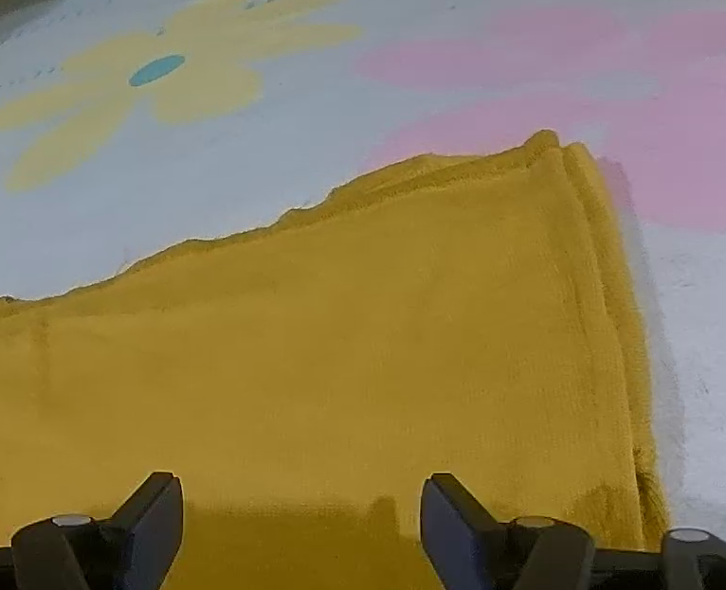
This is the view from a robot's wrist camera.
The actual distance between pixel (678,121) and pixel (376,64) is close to one hundred eighty-eight millimetres.
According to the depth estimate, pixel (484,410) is two hundred twenty-one millimetres from the camera.
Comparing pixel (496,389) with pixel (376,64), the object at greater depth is pixel (376,64).
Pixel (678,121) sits three hundred seven millimetres from the camera.
